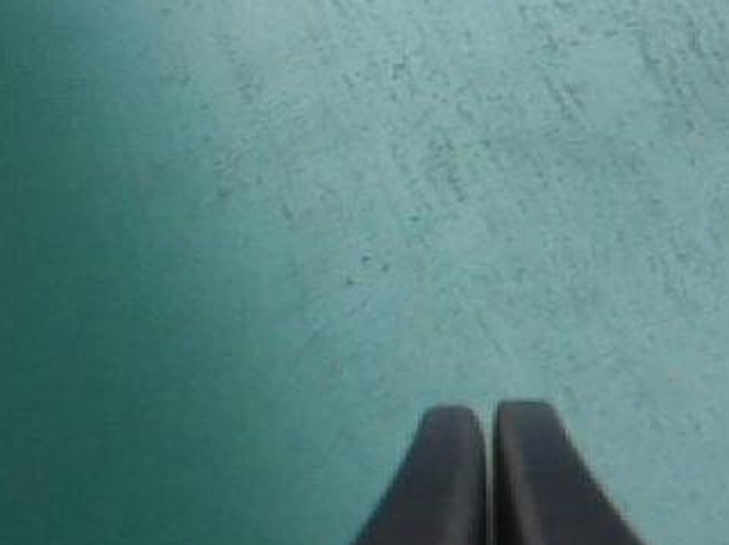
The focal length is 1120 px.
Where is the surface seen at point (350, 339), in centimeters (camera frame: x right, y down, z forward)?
(-0.5, 2.8, 47.8)

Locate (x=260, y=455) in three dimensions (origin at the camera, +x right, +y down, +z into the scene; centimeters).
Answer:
(-4.0, 7.2, 45.7)

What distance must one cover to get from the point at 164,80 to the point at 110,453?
198 mm

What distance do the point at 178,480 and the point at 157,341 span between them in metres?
0.064

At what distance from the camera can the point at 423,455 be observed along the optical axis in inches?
4.04

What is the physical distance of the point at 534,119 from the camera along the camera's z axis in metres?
0.526

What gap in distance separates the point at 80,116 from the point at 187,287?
12.1cm

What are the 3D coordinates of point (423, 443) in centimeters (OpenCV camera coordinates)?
(0.6, 1.6, 10.5)

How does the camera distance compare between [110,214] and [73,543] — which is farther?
[110,214]

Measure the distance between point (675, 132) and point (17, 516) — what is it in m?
0.323

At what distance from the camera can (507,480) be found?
0.099 metres

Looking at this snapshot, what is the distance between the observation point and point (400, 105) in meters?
0.542

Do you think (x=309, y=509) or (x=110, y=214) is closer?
(x=309, y=509)

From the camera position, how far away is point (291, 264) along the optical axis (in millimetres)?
502

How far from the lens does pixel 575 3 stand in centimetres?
56.2

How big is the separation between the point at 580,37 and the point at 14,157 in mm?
281

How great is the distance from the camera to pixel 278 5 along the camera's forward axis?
0.589 m

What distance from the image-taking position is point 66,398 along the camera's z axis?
484 mm

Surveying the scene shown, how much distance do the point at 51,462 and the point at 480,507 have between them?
0.399m

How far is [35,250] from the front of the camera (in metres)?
0.527
